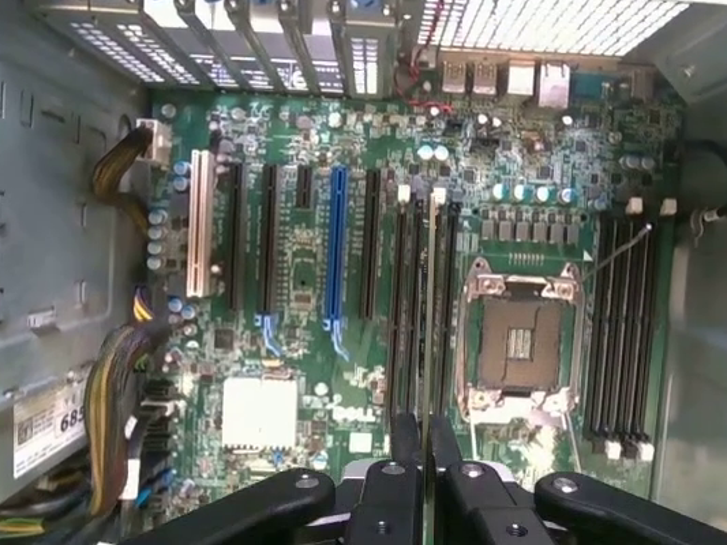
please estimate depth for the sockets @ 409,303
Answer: ~32.3 cm
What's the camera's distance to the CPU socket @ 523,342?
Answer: ~32.5 cm
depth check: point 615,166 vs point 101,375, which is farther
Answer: point 615,166
